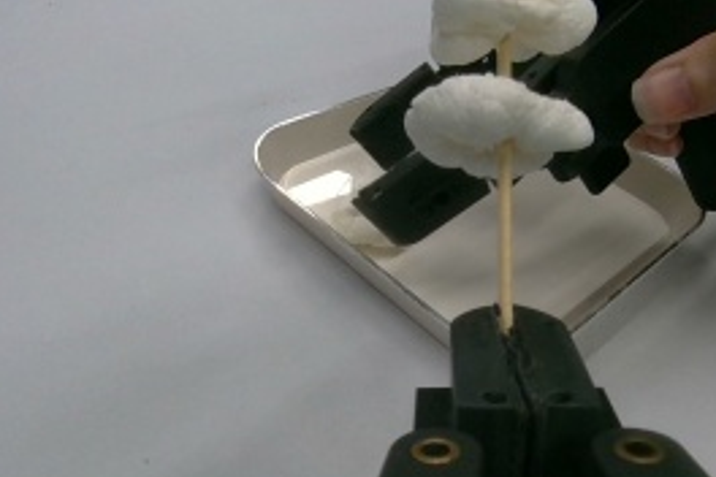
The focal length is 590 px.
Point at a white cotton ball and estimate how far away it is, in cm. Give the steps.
Position in the image: (543, 25)
Endpoints: (432, 31), (589, 31)
Apparent size = 589 - 432 = 157 px
Physical size ≈ 3.2 cm
Distance = focal length · physical size / apparent size = 590 · 3.2 / 157 = 12.0 cm
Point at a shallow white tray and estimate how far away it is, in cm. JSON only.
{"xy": [592, 239], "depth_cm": 25.0}
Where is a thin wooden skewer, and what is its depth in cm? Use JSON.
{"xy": [508, 42], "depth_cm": 12.2}
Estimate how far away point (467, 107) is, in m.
0.101
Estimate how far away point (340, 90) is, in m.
0.308
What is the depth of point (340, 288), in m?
0.211
